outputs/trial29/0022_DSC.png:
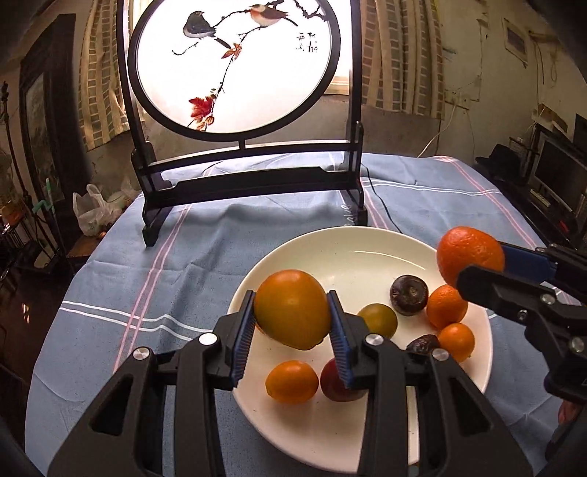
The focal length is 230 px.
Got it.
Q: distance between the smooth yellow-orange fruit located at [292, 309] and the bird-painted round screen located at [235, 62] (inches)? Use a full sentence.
The segment joining the smooth yellow-orange fruit located at [292, 309] and the bird-painted round screen located at [235, 62] has a length of 12.1 inches.

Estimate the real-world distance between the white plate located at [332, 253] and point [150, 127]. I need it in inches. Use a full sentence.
The real-world distance between the white plate located at [332, 253] and point [150, 127] is approximately 45.1 inches.

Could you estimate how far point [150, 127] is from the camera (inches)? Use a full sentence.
Point [150, 127] lies at roughly 34.5 inches from the camera.

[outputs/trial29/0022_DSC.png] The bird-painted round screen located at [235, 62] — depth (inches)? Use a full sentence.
Seen from the camera, the bird-painted round screen located at [235, 62] lies at a depth of 8.9 inches.

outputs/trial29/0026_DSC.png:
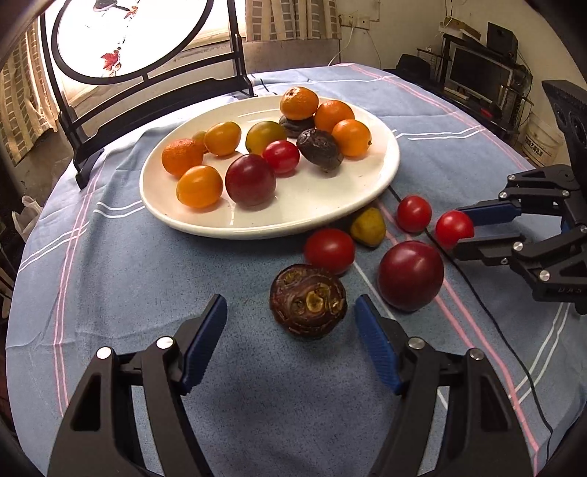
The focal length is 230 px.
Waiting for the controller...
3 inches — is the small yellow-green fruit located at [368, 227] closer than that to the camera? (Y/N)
N

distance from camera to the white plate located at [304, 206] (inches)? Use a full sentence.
In this image, the depth of the white plate located at [304, 206] is roughly 6.8 inches.

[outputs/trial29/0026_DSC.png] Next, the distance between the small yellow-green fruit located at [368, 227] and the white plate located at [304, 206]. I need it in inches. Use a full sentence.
The 3D distance between the small yellow-green fruit located at [368, 227] and the white plate located at [304, 206] comes to 2.1 inches.

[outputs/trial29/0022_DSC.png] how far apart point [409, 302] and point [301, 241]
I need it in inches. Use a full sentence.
The segment joining point [409, 302] and point [301, 241] has a length of 5.3 inches.

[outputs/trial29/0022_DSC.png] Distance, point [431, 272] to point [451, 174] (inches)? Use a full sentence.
Measured point to point, point [431, 272] and point [451, 174] are 16.2 inches apart.

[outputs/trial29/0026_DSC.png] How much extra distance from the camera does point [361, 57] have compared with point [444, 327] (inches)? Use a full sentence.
Point [361, 57] is more remote from the camera than point [444, 327] by 30.6 inches.

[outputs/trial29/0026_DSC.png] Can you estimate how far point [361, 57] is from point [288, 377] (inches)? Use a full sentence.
The distance from point [288, 377] to point [361, 57] is 55.1 inches.

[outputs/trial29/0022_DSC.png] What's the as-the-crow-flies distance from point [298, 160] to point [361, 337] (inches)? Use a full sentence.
Measured point to point, point [298, 160] and point [361, 337] are 18.5 inches apart.

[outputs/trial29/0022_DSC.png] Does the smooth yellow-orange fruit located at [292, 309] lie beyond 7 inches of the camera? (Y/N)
N

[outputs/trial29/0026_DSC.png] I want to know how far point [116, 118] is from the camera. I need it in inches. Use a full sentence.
Point [116, 118] sits 10.7 inches from the camera.

